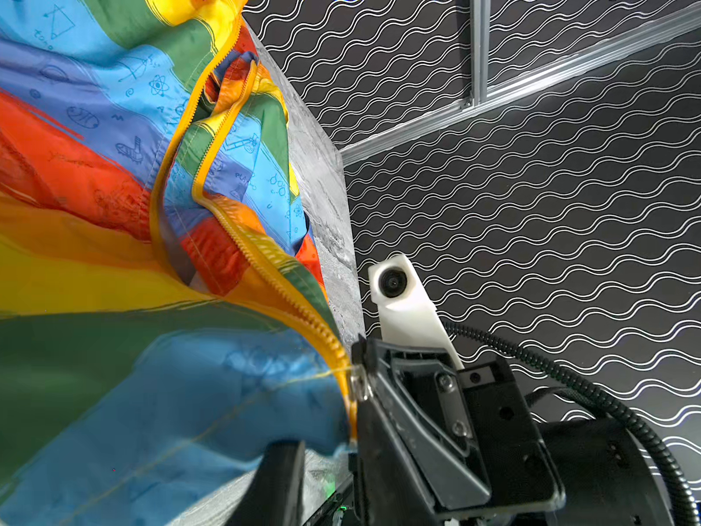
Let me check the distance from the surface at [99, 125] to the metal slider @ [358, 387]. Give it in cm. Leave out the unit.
24.6
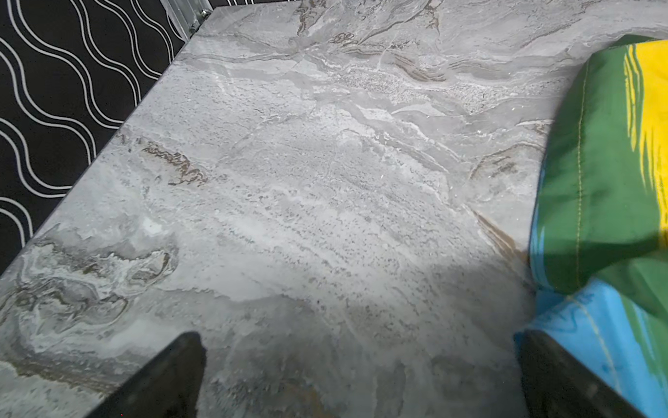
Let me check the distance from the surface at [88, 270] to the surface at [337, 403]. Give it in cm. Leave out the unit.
16.5
